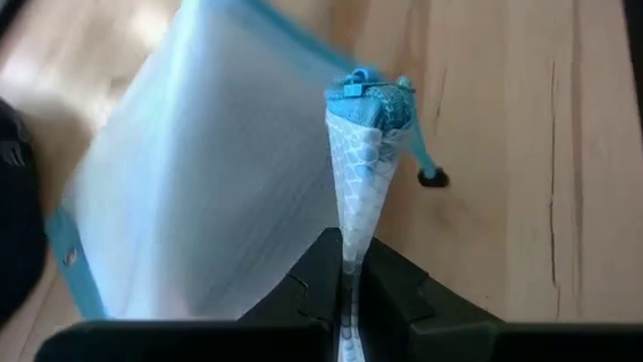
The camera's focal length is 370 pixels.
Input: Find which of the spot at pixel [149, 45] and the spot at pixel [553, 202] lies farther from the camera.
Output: The spot at pixel [149, 45]
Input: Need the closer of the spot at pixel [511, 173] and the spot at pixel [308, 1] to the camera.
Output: The spot at pixel [511, 173]
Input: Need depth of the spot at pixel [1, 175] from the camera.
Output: Approximately 0.284 m
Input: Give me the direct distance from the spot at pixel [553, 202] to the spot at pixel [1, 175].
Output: Approximately 0.380 m
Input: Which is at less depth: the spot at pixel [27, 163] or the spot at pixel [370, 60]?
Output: The spot at pixel [370, 60]
